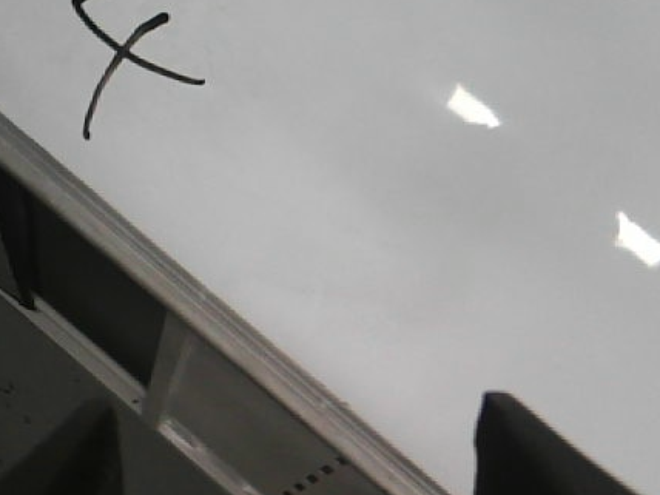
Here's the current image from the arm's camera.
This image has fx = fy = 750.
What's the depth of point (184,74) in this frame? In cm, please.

32.0

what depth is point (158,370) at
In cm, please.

58.3

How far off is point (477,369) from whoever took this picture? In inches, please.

12.4

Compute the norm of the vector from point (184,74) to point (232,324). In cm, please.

11.3

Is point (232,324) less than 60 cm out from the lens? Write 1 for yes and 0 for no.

1

